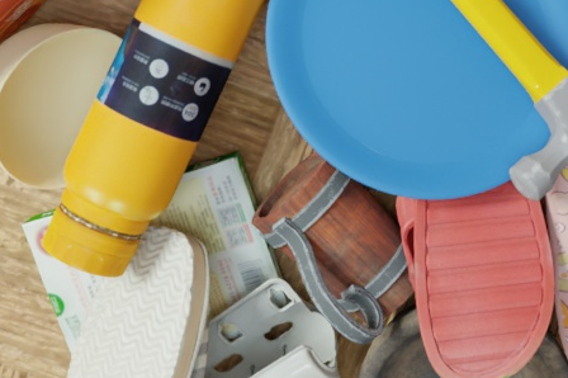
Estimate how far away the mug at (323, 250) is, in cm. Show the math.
Opposite edges: (282, 178), (397, 313)
Physical size ≈ 12.6 cm
Apparent size = sqrt((397 - 282)^2 + (313 - 178)^2) = 177 px
Focal length ≈ 1160 px
Distance = focal length * physical size / apparent size = 1160 * 12.6 / 177 = 82.6 cm
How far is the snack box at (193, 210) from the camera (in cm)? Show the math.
Opposite edges: (39, 278), (256, 210)
Physical size ≈ 17.0 cm
Apparent size = sqrt((256 - 39)^2 + (278 - 210)^2) = 227 px
Distance = focal length * physical size / apparent size = 1160 * 17.0 / 227 = 86.9 cm
